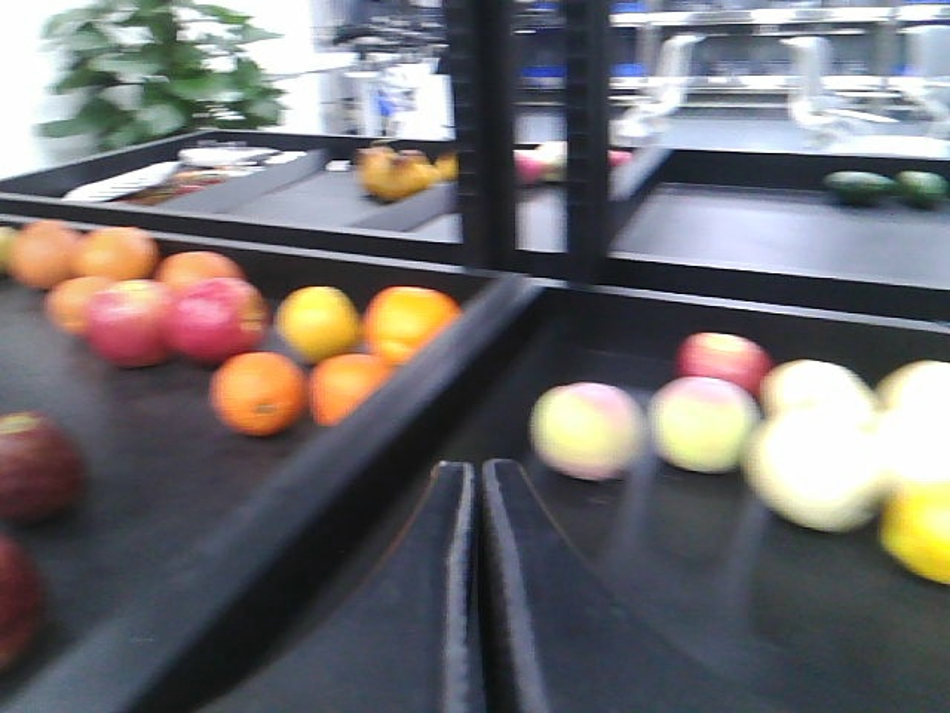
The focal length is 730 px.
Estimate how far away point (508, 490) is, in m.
0.104
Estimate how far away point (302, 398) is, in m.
0.673
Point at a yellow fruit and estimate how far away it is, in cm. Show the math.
Pixel: (318, 320)
Edges: (293, 349), (346, 296)
Apparent span = √((346 − 293)² + (349 − 296)²) = 75 px
True span ≈ 7.8 cm
Distance from the camera = focal length × true span ÷ apparent span = 730 × 7.8 ÷ 75 = 75.9 cm
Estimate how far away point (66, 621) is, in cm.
47.4
